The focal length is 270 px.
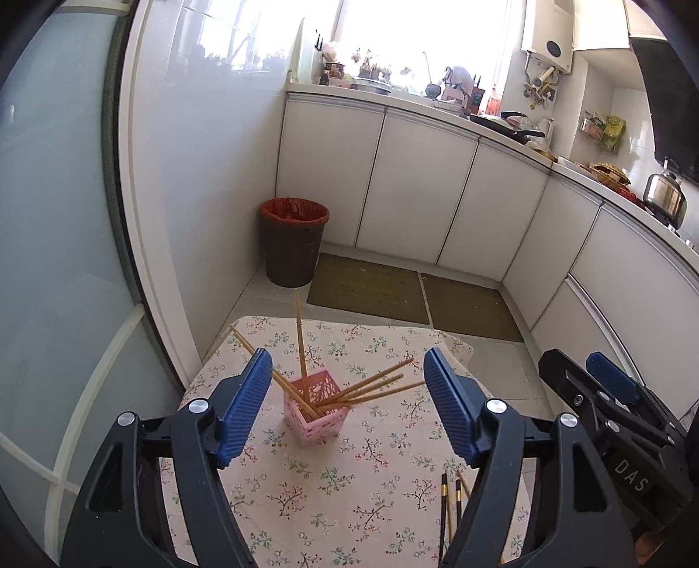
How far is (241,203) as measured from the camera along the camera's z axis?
80.0 centimetres

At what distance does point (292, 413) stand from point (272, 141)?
959 millimetres

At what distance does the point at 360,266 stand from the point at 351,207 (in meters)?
0.289

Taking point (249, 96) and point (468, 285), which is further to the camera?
point (468, 285)

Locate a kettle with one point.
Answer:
(664,192)

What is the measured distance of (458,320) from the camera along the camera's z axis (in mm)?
1102

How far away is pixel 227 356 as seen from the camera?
0.464 m

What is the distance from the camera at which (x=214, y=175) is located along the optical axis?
1.913ft

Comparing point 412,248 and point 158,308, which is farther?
point 412,248

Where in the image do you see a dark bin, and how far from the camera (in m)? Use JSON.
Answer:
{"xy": [294, 245], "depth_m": 0.954}

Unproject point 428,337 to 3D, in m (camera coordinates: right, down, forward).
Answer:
(0.179, 0.118, 0.587)

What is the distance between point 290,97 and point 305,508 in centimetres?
122.6

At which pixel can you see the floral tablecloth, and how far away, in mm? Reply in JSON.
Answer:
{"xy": [350, 494], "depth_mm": 308}

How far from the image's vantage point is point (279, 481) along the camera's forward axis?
305mm

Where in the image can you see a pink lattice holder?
[316,414]

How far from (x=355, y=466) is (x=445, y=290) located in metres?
1.061

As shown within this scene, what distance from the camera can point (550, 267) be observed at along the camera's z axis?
35.81 inches

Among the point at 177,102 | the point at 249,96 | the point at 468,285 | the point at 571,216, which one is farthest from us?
the point at 468,285

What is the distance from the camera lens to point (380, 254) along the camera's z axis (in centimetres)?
128.4

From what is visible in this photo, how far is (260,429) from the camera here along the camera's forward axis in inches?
14.47

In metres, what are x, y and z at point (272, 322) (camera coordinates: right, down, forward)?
(-0.164, 0.078, 0.557)
